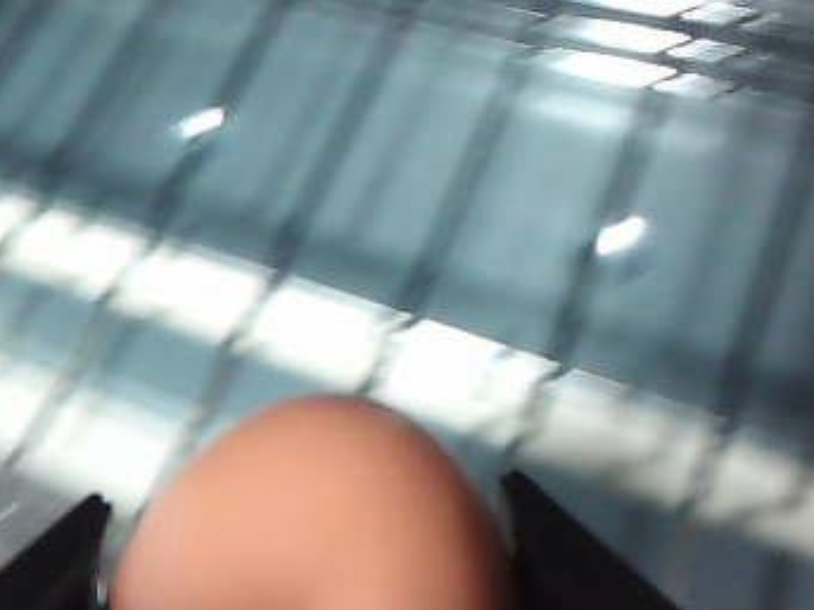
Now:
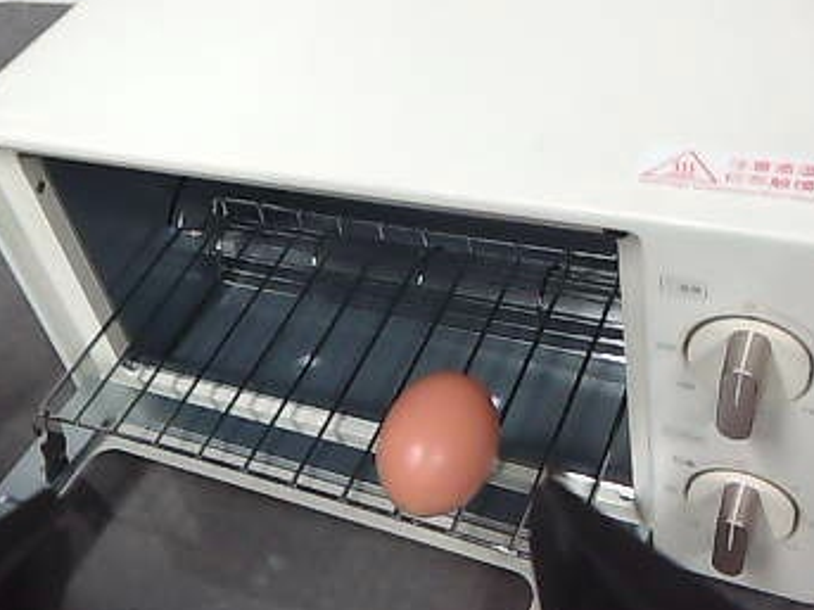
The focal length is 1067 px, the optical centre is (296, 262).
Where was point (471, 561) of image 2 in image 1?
hidden
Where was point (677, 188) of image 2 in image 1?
out of view
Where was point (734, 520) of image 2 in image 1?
out of view
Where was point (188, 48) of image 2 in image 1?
out of view
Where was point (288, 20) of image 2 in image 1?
out of view
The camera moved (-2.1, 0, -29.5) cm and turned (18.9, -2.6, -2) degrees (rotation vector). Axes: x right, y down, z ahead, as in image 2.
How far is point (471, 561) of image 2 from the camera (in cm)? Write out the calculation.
In image 1: hidden, so can't triangulate
Depth ≈ 47.1 cm
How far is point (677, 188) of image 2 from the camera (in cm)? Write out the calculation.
In image 1: out of view, so can't triangulate
Depth ≈ 31.8 cm
